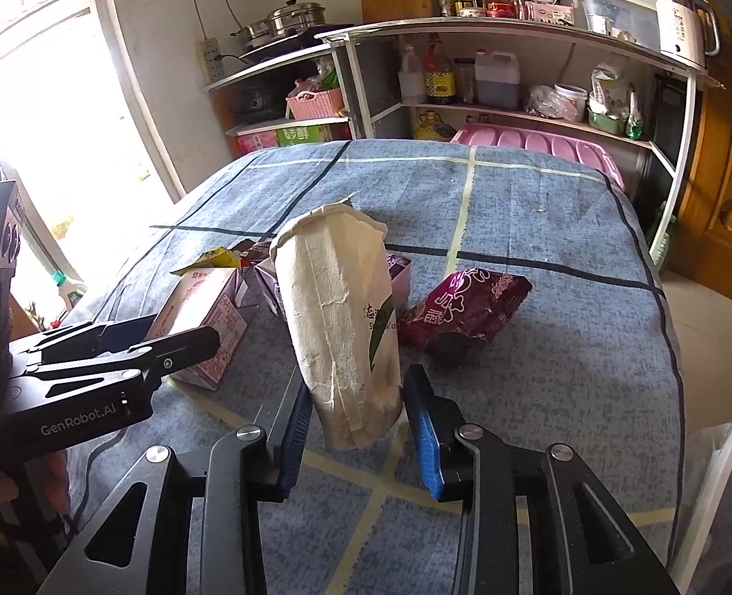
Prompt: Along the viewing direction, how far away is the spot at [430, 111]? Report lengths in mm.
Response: 1071 mm.

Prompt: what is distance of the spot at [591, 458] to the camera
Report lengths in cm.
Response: 10 cm.

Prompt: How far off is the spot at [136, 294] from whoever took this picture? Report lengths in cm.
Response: 25 cm.

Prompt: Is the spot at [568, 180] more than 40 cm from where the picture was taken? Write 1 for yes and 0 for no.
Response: 0

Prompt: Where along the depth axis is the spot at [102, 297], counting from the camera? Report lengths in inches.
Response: 10 in.

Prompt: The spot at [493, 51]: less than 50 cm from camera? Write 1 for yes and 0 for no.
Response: 0

